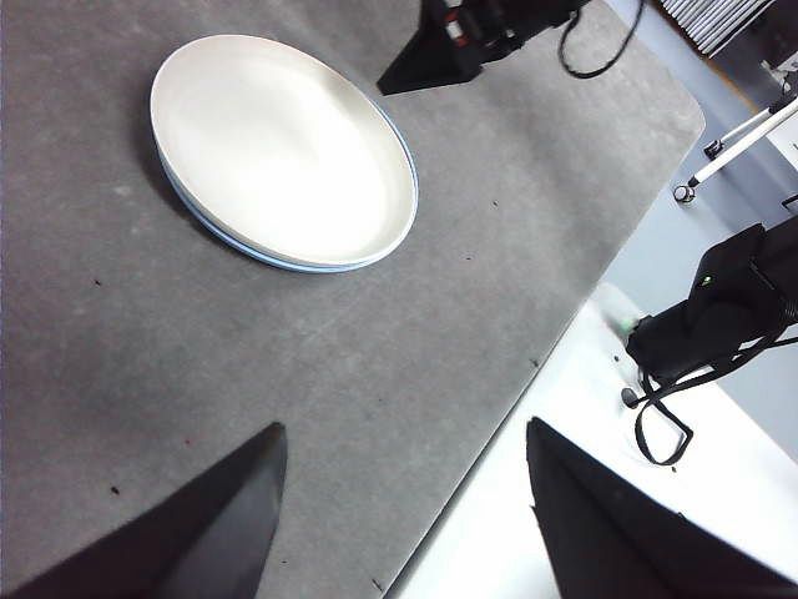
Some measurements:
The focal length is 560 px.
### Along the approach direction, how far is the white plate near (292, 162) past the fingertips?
0.351 metres.

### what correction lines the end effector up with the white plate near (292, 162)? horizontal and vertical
Correction is 0.092 metres left and 0.016 metres up.

